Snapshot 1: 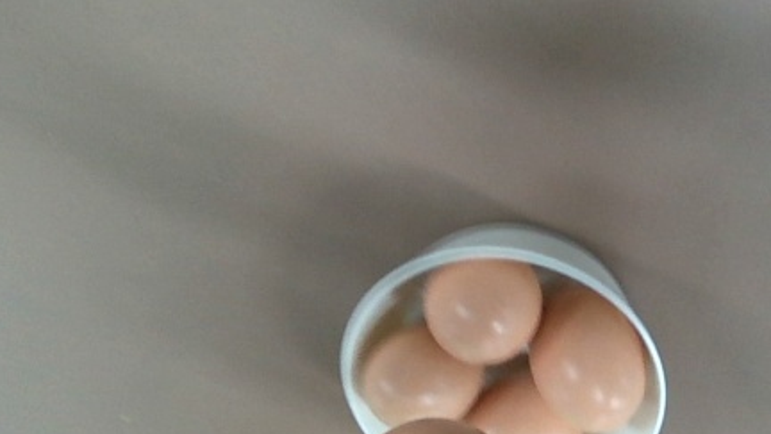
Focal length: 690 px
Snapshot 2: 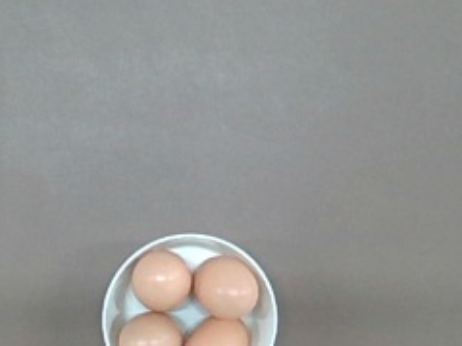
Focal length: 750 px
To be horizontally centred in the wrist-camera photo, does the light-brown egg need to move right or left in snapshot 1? left
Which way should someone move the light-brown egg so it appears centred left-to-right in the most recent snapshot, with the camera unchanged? right
